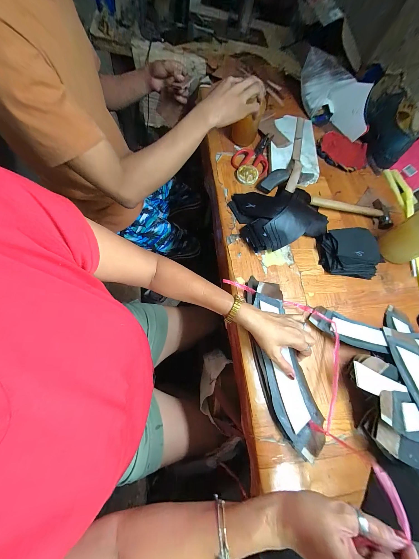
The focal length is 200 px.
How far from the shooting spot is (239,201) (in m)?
0.514

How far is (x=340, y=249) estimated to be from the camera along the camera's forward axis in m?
0.470

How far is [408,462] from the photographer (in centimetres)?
31.7

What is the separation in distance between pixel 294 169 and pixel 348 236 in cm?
23.5

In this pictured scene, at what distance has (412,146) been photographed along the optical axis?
2.103ft

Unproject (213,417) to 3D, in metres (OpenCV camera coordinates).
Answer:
(0.010, 0.338, 0.487)

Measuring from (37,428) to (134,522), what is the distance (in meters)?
0.224

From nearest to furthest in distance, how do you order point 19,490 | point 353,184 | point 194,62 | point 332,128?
point 19,490 → point 353,184 → point 332,128 → point 194,62

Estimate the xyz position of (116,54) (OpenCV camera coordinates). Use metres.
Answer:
(-0.389, -0.939, 0.830)

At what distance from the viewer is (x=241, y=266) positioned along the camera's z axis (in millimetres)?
456

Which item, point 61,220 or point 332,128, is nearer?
point 61,220

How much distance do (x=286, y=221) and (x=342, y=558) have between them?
503 mm

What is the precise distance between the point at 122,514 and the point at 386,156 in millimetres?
1091

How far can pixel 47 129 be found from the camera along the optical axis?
34.5cm

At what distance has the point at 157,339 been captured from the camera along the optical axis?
0.581 metres

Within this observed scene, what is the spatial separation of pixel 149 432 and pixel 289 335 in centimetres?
39.3

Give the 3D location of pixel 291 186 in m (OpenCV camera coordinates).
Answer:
(0.220, -0.251, 0.537)

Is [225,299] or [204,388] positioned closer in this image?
[225,299]

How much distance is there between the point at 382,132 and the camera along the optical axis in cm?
65.2

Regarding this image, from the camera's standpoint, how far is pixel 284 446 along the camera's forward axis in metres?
0.339

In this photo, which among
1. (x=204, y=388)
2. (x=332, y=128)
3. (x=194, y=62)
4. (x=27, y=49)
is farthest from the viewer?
(x=194, y=62)

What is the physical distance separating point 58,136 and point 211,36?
126.0cm

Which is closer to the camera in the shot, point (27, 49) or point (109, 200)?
point (27, 49)
